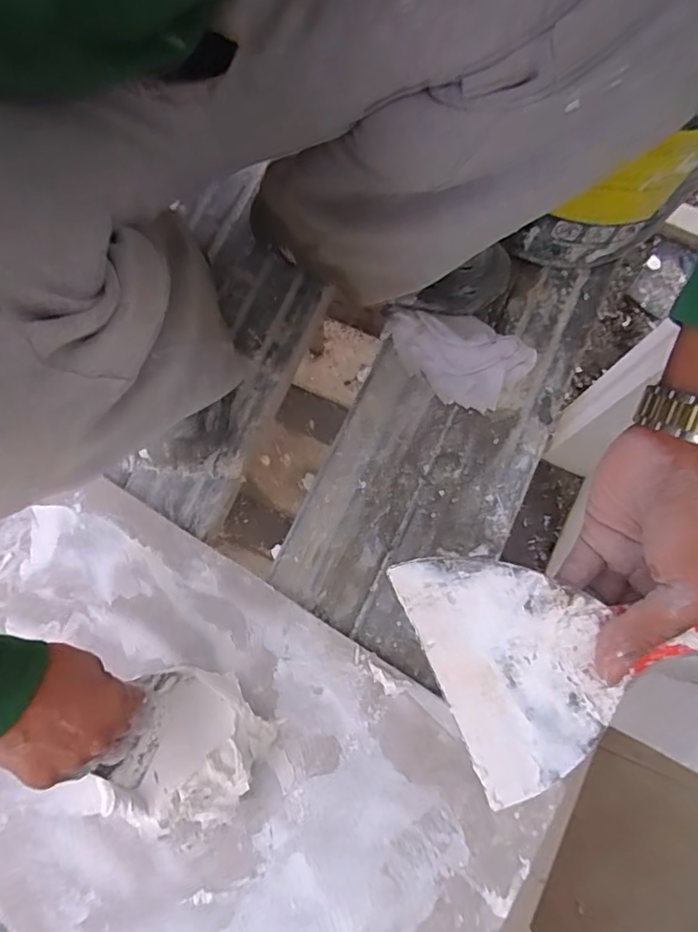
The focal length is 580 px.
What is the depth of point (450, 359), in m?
0.61
